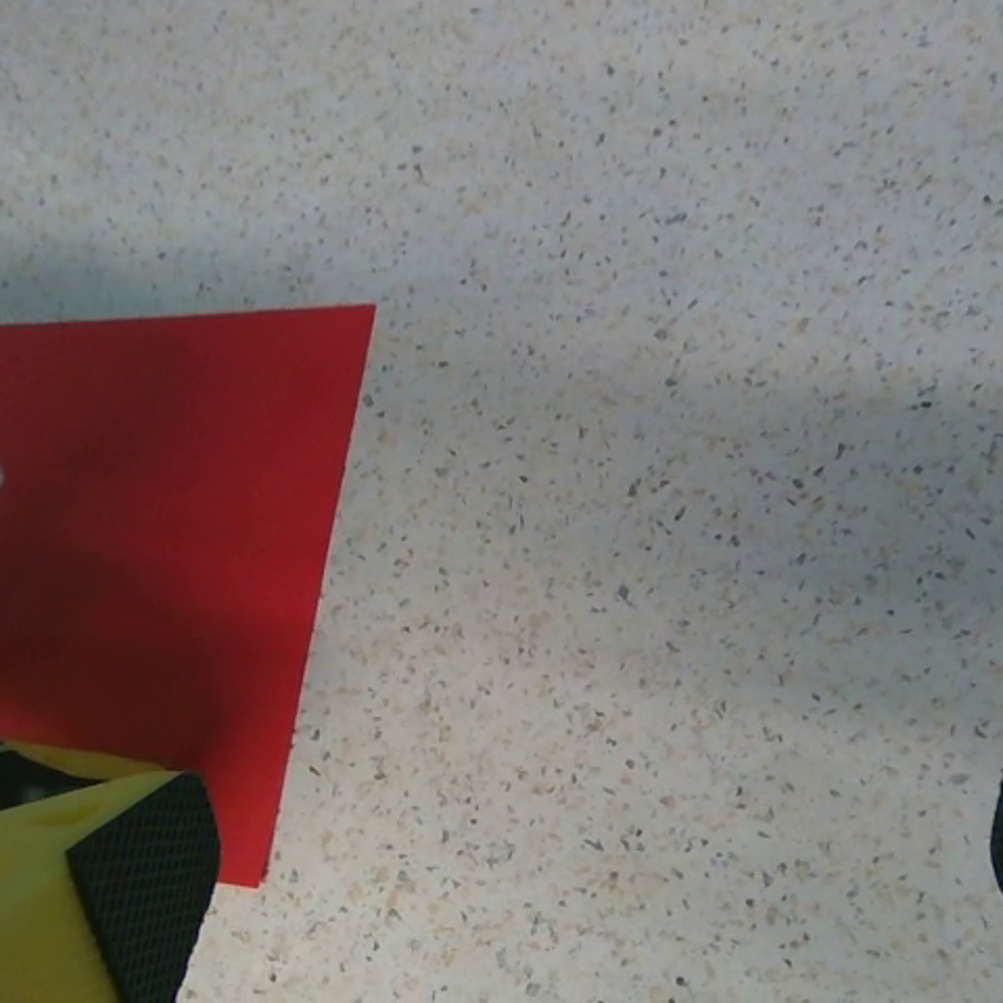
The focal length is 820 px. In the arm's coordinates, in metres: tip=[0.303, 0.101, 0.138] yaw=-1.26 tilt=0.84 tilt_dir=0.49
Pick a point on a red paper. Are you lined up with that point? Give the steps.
Red paper: pixel (134, 584)
Where the gripper would land if it went straight down: (706, 819)
Gap right in the picture ≈ -0.186 m
Gap up in the picture ≈ 0.075 m
Picture right, in the arm's axes = (cos(yaw), sin(yaw)) = (cos(-1.26), sin(-1.26)) = (0.306, -0.952)
Picture up, in the arm's axes = (-sin(yaw), cos(yaw)) = (0.952, 0.306)
Move = gap right * picture right + gap up * picture up = -0.186 * (0.306, -0.952) + 0.075 * (0.952, 0.306) = (0.014, 0.200) m
Goal = tip + move = (0.303, 0.101) + (0.014, 0.200) = (0.317, 0.301) m
Length of the move = sqrt(0.014^2 + 0.200^2) = 0.200 m
Lined up (within 0.02 m)? 0.200 >= 0.02, so no
